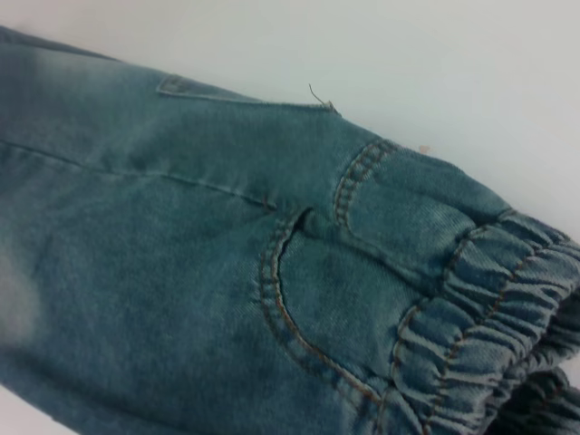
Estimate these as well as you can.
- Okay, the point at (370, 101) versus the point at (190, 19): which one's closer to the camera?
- Pretty sure it's the point at (370, 101).
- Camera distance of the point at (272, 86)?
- Roughly 336mm.
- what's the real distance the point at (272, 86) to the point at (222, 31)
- Straight line: 68mm.
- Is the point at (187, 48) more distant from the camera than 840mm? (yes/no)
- no
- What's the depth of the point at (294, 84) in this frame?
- Roughly 331mm.
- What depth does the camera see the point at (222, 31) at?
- About 372mm.
